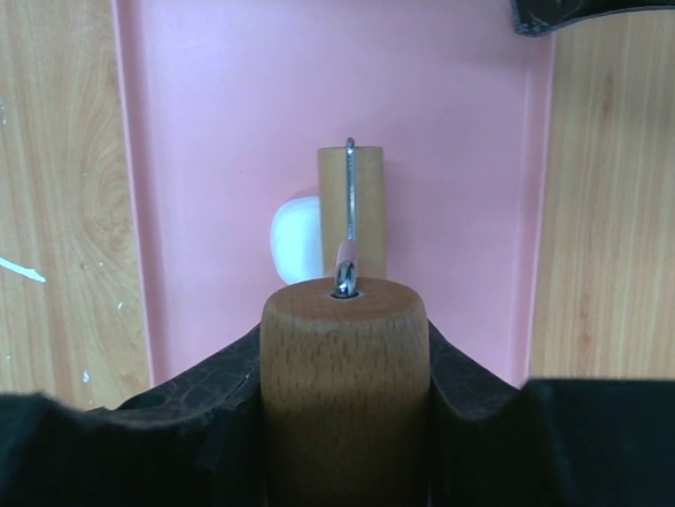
If I'm looking through this camera, how far away is the point at (644, 93) (m)? -> 0.28
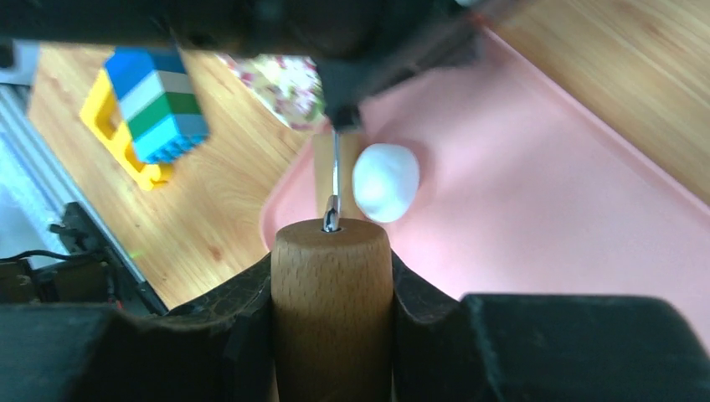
If I'm looking through this camera, how far away is the point at (501, 270) (m)? -> 0.22
